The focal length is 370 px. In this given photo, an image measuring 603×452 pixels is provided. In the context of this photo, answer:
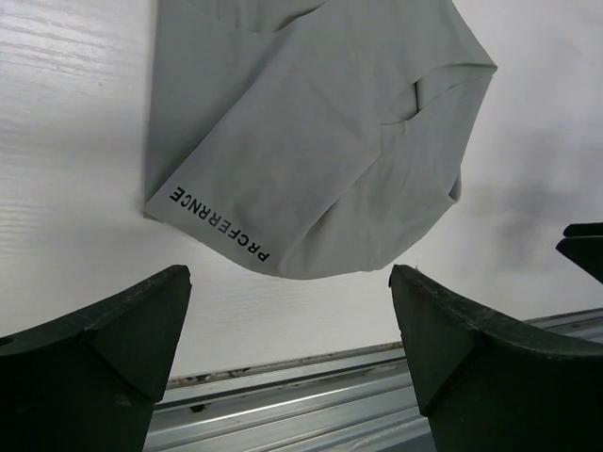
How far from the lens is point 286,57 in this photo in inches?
8.46

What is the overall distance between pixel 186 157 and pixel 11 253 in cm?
9.8

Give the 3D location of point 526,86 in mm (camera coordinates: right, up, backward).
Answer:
(195, 128, -320)

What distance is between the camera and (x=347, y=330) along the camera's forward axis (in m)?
0.307

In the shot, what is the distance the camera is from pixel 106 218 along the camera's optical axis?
195 millimetres

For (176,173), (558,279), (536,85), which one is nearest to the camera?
(176,173)

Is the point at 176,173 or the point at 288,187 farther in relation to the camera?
the point at 288,187

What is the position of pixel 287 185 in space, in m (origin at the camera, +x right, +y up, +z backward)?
(-0.011, 0.030, -0.241)

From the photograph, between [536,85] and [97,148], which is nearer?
[97,148]

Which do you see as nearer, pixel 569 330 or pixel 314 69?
pixel 314 69

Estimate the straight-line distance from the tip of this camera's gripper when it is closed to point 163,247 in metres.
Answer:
0.100

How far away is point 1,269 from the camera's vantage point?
18.0 centimetres

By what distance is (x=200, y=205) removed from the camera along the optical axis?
8.55 inches

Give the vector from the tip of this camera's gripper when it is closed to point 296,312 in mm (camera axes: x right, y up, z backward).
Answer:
(0, -44, -126)

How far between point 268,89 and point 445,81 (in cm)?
14.4

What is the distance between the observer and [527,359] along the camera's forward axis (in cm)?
5.9

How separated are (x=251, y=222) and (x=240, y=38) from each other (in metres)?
0.106

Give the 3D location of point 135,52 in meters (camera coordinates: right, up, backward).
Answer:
(-0.083, 0.088, -0.179)

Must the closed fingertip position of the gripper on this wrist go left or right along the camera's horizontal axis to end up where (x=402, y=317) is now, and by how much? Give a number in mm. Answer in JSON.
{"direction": "right", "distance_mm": 41}

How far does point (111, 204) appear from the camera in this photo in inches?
7.66

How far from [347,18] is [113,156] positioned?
0.522 ft

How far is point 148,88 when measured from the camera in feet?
0.611

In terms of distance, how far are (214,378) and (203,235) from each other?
10.6cm

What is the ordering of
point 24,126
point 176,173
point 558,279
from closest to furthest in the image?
point 24,126 → point 176,173 → point 558,279

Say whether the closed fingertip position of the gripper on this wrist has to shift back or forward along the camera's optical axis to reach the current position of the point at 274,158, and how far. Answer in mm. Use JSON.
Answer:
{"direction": "forward", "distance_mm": 81}

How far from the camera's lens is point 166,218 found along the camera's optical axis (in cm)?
21.0

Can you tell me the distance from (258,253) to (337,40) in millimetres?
144
